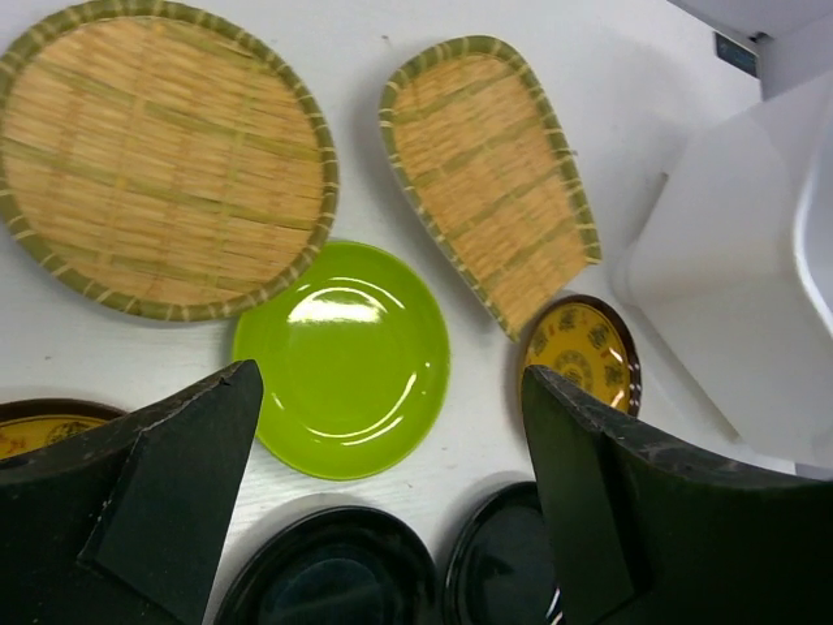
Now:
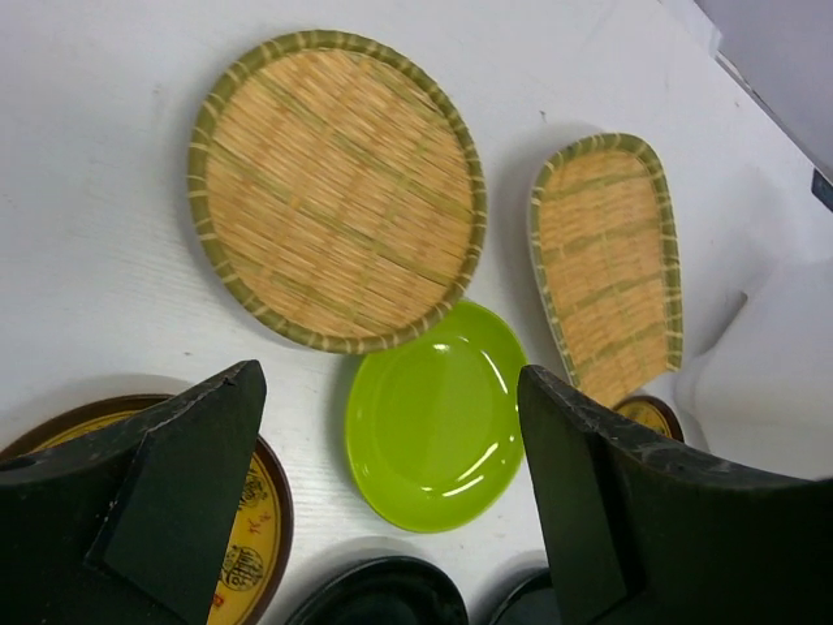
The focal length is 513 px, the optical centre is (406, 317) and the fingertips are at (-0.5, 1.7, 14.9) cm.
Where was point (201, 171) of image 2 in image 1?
[1, 171]
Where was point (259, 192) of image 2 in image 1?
[77, 180]
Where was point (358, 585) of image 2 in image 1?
[301, 544]
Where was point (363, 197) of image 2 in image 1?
[197, 162]
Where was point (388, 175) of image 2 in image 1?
[218, 133]
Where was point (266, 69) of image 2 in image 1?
[44, 54]
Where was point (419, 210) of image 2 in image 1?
[262, 161]
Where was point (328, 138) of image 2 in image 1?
[141, 111]
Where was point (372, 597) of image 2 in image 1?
[319, 552]
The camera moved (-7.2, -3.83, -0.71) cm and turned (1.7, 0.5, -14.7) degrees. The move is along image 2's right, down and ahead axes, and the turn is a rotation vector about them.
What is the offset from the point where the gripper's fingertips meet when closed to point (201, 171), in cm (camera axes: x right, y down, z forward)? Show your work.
Match in image 1: (1, 171)
Lens distortion: small
Without the rotation = (1, 171) rotated by (-1.7, -0.5, 14.7) degrees = (46, 89)
Parallax in x = 46 - 201 = -155 px
Pixels from centre = 46 - 406 = -360 px
Depth = (focal length × move right - pixels from centre × move ahead) / parallax = (513 × (-7.2) - (-360) × (-0.71)) / (-155) = (-3693.6 - 255.6) / (-155) = -3949.2 / (-155) = 25.5 cm
Right of the camera = (x - centre x) × depth / focal length = (201 - 406) × 25.5 / 513 = -10.2 cm
Down from the camera = (y - centre y) × depth / focal length = (171 - 317) × 25.5 / 513 = -7.3 cm
From the fingertips = (right, down, depth) - fingertips = (-10.2, -7.3, 25.5) - (-0.5, 1.7, 14.9) = (-9.7, -9.0, 10.6) cm
If I closed now, would that point be between the fingertips? no
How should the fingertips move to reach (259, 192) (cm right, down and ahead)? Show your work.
Match in image 1: (77, 180)
Lens distortion: small
Without the rotation = (77, 180) rotated by (-1.7, -0.5, 14.7) degrees = (117, 116)
Parallax in x = 117 - 259 = -142 px
Pixels from centre = 117 - 406 = -289 px
Depth = (focal length × move right - pixels from centre × move ahead) / parallax = (513 × (-7.2) - (-289) × (-0.71)) / (-142) = (-3693.6 - 205.19) / (-142) = -3898.79 / (-142) = 27.5 cm
Right of the camera = (x - centre x) × depth / focal length = (259 - 406) × 27.5 / 513 = -7.9 cm
Down from the camera = (y - centre y) × depth / focal length = (192 - 317) × 27.5 / 513 = -6.7 cm
From the fingertips = (right, down, depth) - fingertips = (-7.9, -6.7, 27.5) - (-0.5, 1.7, 14.9) = (-7.4, -8.4, 12.6) cm
If I closed now, would that point be between the fingertips? no
